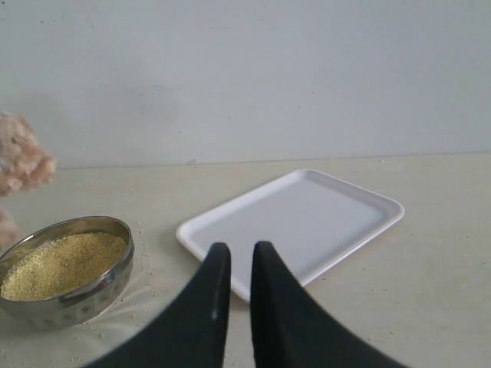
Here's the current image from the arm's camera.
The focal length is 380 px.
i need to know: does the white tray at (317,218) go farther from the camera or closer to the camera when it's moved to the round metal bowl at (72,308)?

closer

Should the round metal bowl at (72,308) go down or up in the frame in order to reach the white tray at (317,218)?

up

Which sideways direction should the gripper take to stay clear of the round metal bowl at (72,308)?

right

